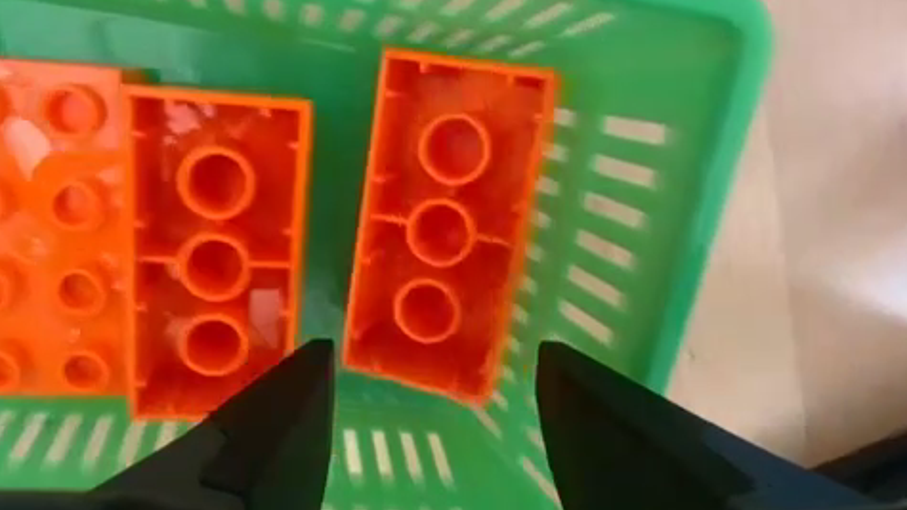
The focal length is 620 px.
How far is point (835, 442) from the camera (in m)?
0.204
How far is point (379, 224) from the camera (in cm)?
11.6
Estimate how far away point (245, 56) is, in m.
0.140
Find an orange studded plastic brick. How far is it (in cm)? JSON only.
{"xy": [23, 115], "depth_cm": 11.1}
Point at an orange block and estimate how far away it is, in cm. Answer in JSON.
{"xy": [461, 109], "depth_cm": 11.3}
